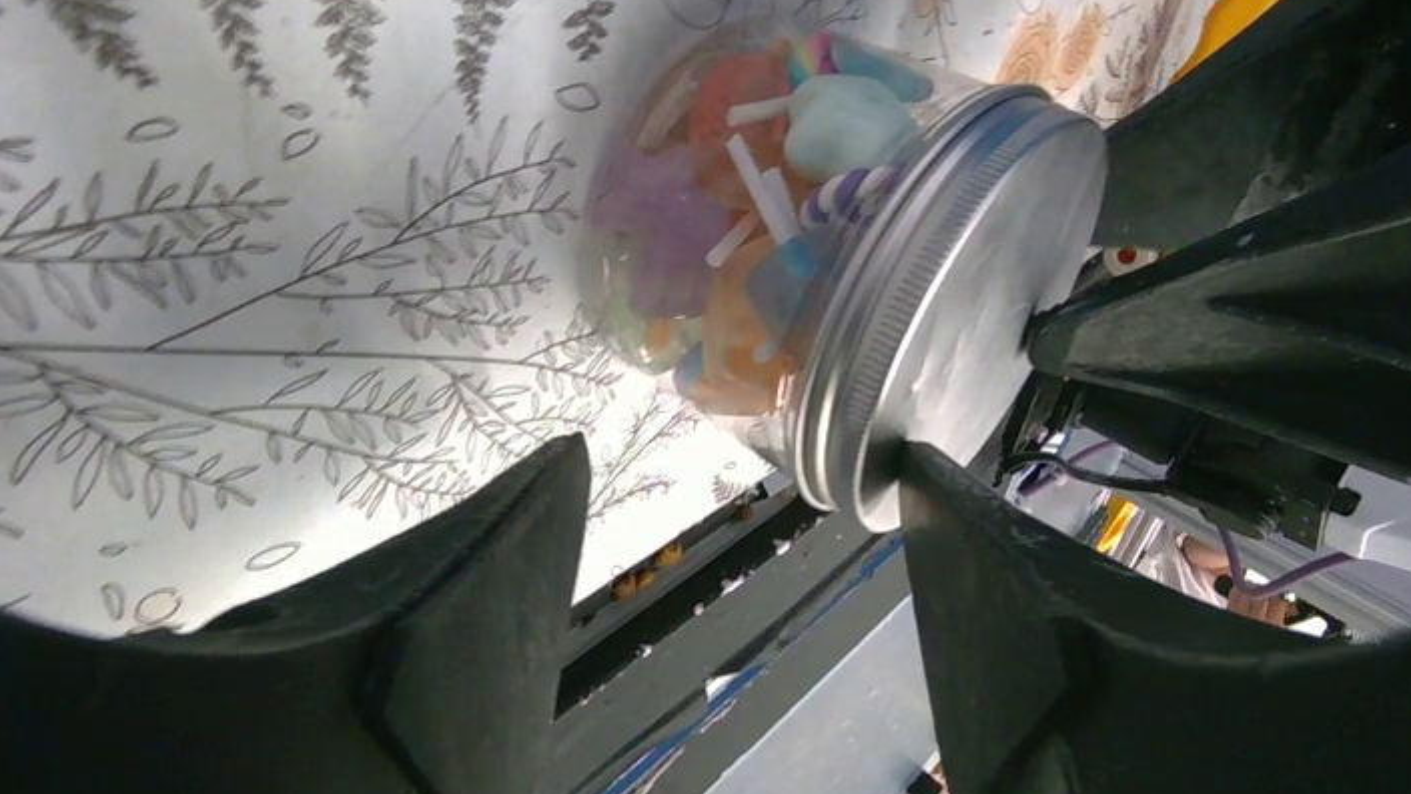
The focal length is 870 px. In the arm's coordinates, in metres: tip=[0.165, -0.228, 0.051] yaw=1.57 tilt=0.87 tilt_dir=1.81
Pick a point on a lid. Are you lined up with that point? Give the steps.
Lid: at (965, 259)
Going straight down, the gripper lands at: (741, 458)
Gap right in the picture ≈ 0.025 m
Gap up in the picture ≈ 0.038 m
Picture right, in the arm's axes = (cos(yaw), sin(yaw)) = (cos(1.57), sin(1.57)) = (0.001, 1.000)
Picture up, in the arm's axes = (-sin(yaw), cos(yaw)) = (-1.000, 0.001)
Move = gap right × picture right + gap up × picture up = 0.025 × (0.001, 1.000) + 0.038 × (-1.000, 0.001) = (-0.038, 0.025) m
New position = tip + move = (0.165, -0.228) + (-0.038, 0.025) = (0.127, -0.203) m
Length of the move = √((-0.038)² + 0.025²) = 0.045 m
Lined up (within 0.02 m)? 0.045 ≥ 0.02, so no
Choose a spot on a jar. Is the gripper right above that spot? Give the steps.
Jar: at (846, 199)
Going straight down, the gripper lands at: (741, 458)
Gap right in the picture ≈ 0.020 m
Gap up in the picture ≈ 0.044 m
Picture right, in the arm's axes = (cos(yaw), sin(yaw)) = (cos(1.57), sin(1.57)) = (0.001, 1.000)
Picture up, in the arm's axes = (-sin(yaw), cos(yaw)) = (-1.000, 0.001)
Move = gap right × picture right + gap up × picture up = 0.020 × (0.001, 1.000) + 0.044 × (-1.000, 0.001) = (-0.044, 0.020) m
New position = tip + move = (0.165, -0.228) + (-0.044, 0.020) = (0.121, -0.208) m
Length of the move = √((-0.044)² + 0.020²) = 0.048 m
Lined up (within 0.02 m)? 0.048 ≥ 0.02, so no
